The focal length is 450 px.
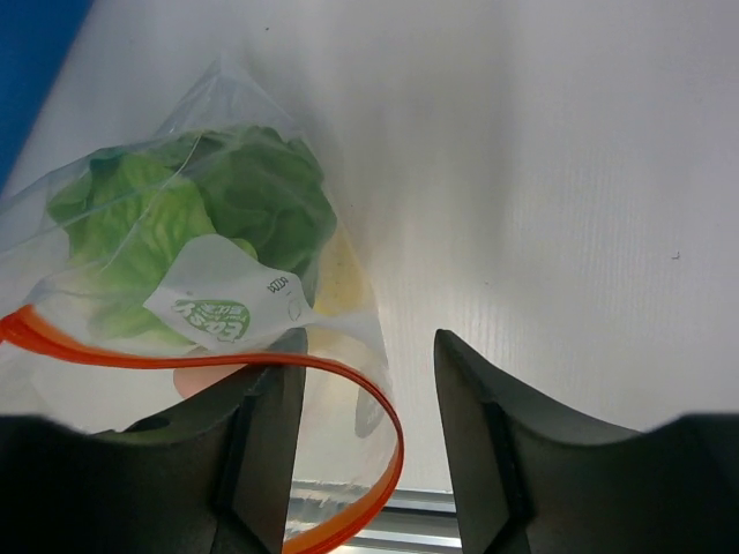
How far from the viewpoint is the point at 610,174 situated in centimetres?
27.9

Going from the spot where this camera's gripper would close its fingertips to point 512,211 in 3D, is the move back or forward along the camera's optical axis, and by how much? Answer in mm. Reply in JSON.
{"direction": "forward", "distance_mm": 146}

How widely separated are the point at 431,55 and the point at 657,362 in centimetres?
25.1

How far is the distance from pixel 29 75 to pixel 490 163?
318 mm

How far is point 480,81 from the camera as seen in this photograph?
11.01 inches

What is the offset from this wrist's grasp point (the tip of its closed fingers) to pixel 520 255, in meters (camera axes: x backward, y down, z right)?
(-0.152, -0.037, 0.099)

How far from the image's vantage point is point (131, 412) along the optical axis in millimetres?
400

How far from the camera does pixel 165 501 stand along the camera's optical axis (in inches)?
2.19

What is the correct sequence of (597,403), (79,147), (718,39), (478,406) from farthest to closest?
(79,147) → (597,403) → (718,39) → (478,406)

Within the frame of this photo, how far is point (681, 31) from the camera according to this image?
25.4 centimetres

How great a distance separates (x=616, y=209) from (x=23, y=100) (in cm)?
41.2

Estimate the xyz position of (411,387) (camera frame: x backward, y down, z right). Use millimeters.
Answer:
(-341, 79, 28)

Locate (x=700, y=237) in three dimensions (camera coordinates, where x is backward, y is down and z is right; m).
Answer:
(-0.278, -0.028, 0.203)

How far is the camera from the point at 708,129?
263 mm

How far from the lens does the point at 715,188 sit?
0.270m

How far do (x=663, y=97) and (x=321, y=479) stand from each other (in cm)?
37.0

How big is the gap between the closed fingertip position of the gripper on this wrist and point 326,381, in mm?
219

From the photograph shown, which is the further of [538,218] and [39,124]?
[39,124]

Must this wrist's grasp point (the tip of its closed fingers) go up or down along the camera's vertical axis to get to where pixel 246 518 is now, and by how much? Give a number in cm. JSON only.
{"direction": "down", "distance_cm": 2.4}

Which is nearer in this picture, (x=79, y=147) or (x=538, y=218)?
(x=538, y=218)

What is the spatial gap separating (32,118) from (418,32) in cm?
29.5

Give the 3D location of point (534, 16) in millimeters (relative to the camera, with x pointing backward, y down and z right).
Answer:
(-266, -158, 95)

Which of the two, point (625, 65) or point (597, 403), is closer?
point (625, 65)

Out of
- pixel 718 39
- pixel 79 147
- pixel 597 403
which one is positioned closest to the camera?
pixel 718 39

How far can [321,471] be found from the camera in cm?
37.9

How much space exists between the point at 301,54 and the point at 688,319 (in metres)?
0.307

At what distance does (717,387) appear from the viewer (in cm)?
29.9
